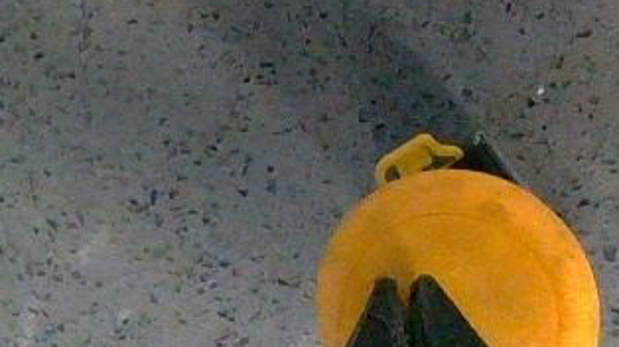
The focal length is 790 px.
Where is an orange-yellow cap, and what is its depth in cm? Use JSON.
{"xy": [491, 265], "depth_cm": 9.6}
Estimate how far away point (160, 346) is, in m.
0.185
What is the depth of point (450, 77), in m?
0.168
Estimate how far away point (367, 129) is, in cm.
17.3
